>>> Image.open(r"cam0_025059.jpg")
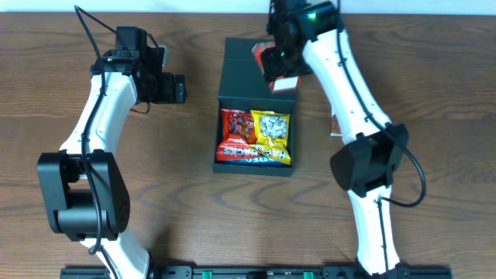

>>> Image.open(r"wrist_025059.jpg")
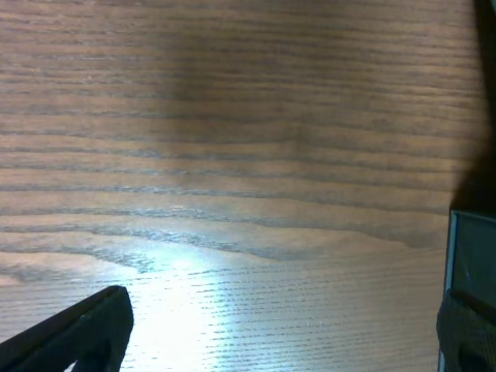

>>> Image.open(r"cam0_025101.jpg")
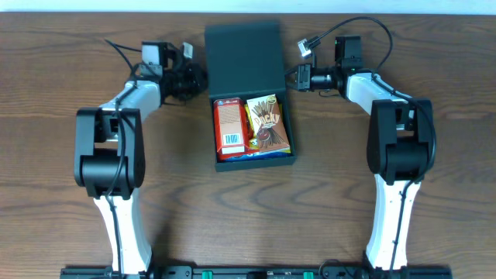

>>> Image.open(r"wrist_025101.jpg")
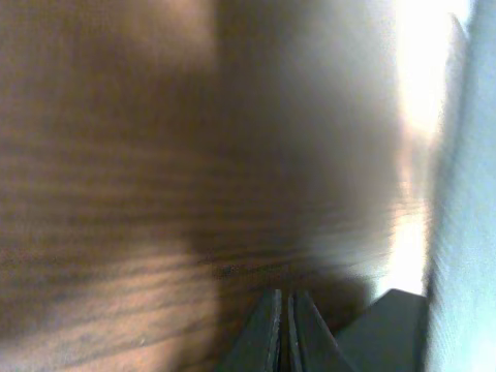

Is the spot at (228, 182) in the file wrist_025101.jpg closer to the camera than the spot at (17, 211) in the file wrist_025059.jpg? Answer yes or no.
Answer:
yes
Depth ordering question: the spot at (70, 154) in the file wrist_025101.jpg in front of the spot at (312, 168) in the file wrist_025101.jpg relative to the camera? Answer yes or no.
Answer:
yes
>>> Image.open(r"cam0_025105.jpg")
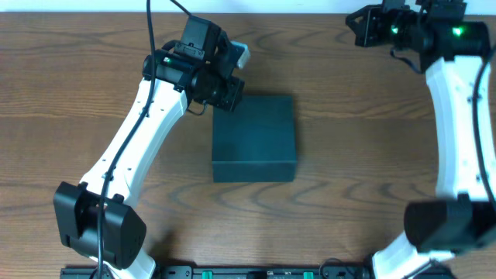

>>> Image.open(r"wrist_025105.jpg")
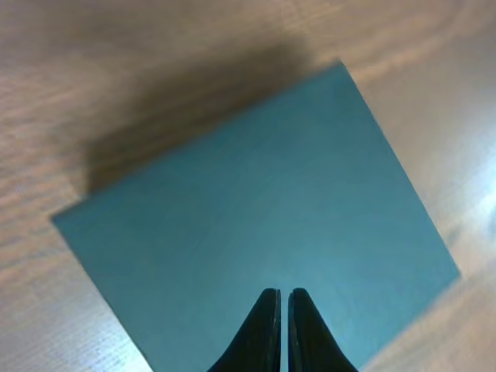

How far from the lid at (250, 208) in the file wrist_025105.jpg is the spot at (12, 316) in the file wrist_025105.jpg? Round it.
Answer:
about 19 cm
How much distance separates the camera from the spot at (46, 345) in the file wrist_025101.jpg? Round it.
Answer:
about 10 cm
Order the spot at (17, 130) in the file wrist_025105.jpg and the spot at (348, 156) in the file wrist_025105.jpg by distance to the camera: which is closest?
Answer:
the spot at (348, 156) in the file wrist_025105.jpg
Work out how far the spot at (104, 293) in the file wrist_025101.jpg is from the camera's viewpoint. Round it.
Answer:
about 11 cm
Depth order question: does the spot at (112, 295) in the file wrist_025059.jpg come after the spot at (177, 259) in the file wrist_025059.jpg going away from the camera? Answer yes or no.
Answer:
no
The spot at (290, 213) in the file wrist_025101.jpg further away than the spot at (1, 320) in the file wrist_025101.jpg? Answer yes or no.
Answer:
yes
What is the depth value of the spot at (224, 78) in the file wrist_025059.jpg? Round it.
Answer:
about 19 cm
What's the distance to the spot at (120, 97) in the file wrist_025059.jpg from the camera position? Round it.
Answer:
about 18 cm
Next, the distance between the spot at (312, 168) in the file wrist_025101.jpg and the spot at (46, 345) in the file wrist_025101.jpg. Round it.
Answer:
about 14 cm
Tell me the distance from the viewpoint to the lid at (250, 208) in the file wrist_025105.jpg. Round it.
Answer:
about 21 cm
